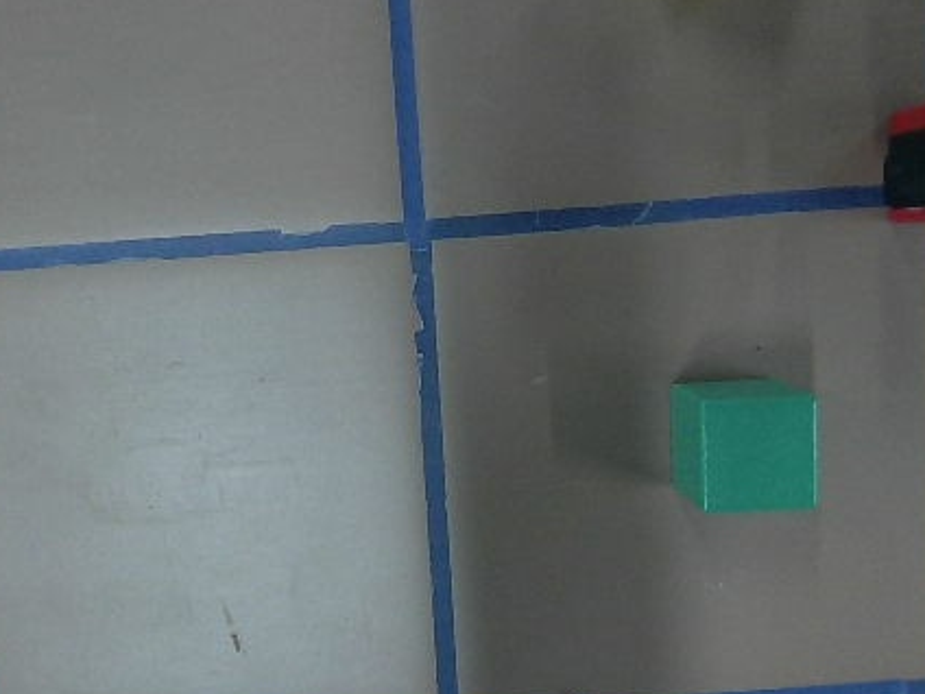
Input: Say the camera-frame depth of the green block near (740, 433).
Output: 42.9 centimetres.
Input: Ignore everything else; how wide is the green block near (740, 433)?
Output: It measures about 6.1 centimetres.
